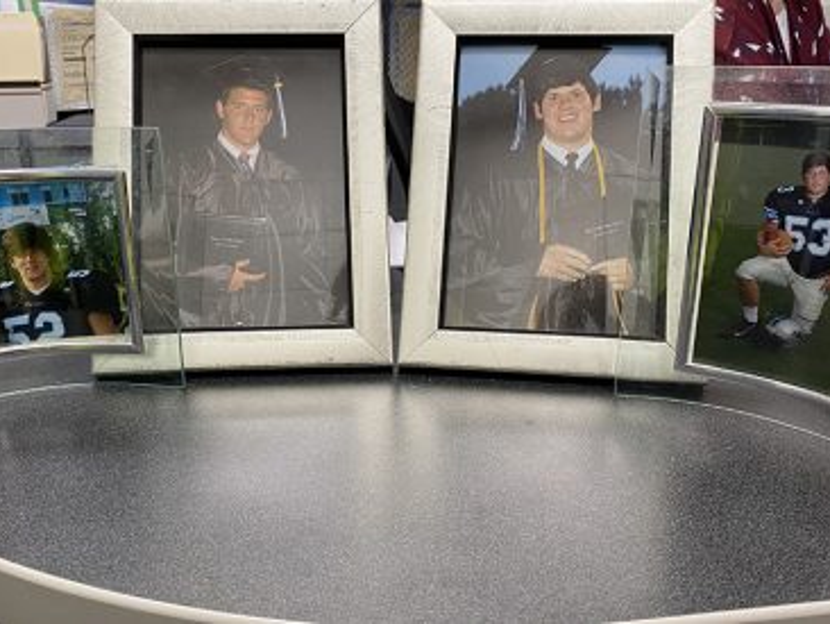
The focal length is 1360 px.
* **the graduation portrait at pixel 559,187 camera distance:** 31.0 in.
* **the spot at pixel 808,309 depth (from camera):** 28.7 in.
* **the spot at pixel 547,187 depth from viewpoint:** 31.1 in.
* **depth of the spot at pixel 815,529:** 25.6 in.
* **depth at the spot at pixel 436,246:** 31.6 in.
